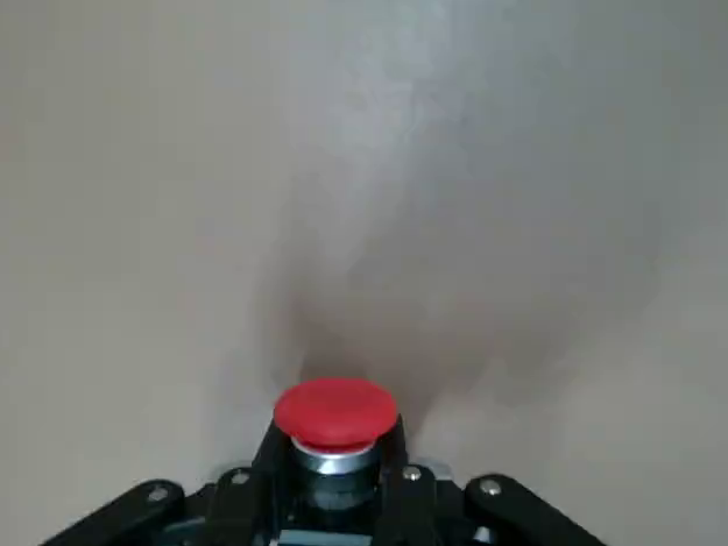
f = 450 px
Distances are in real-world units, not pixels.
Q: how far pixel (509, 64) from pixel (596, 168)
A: about 47 millimeters
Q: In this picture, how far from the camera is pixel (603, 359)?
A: about 160 millimeters
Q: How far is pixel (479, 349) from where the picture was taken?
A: about 165 millimeters
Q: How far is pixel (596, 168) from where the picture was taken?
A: about 155 millimeters
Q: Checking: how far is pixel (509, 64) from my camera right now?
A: about 156 millimeters
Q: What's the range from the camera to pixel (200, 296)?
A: about 175 millimeters
